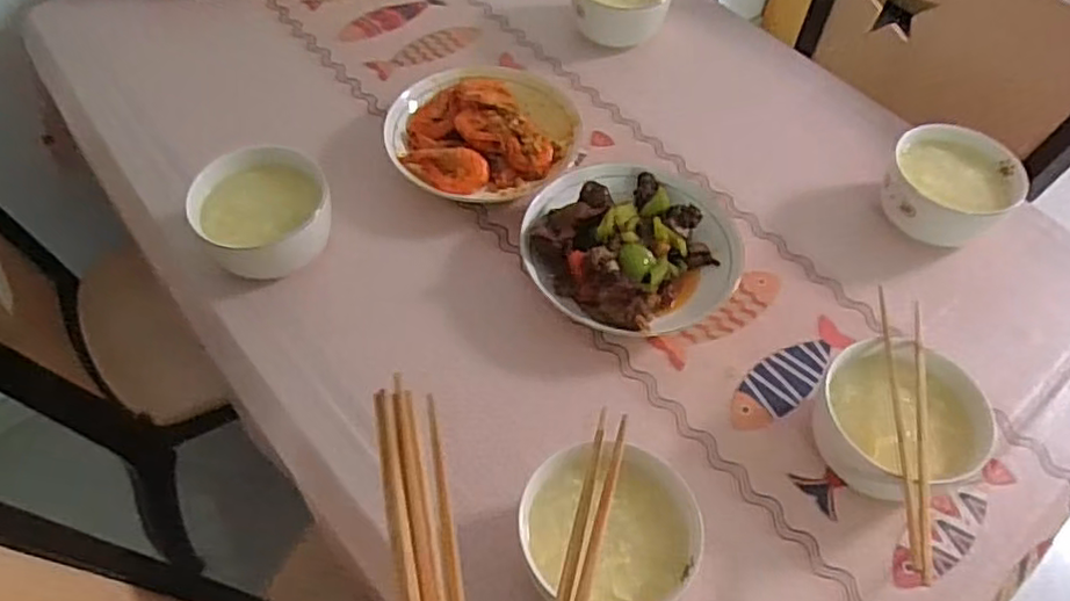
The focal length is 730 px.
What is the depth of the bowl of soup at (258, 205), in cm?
69.0
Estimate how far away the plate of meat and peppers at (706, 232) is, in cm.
69.5
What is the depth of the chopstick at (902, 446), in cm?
54.9
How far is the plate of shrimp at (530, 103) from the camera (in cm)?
78.7
